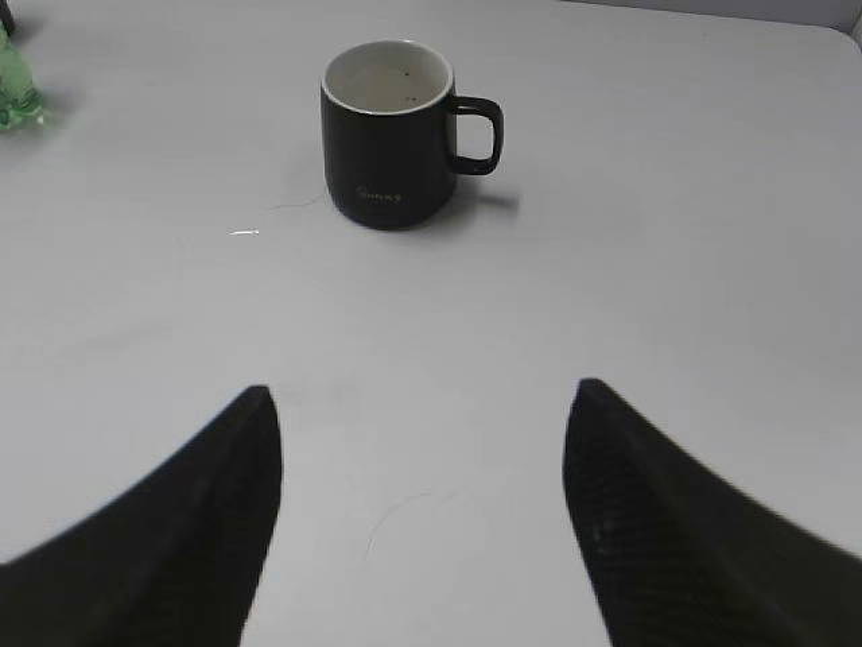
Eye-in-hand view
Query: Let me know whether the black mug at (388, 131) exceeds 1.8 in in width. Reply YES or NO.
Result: YES.
